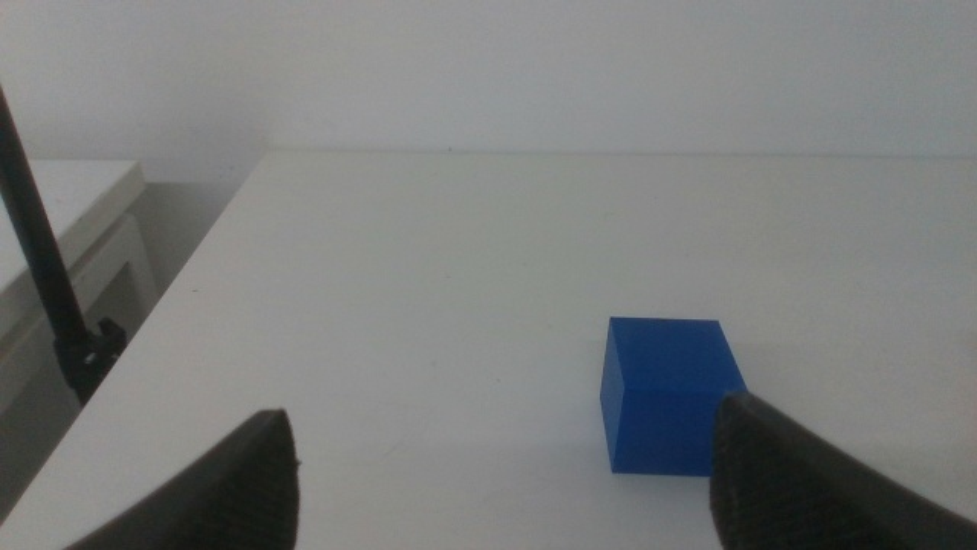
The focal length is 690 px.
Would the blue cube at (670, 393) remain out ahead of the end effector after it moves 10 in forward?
no
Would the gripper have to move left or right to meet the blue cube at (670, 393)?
right
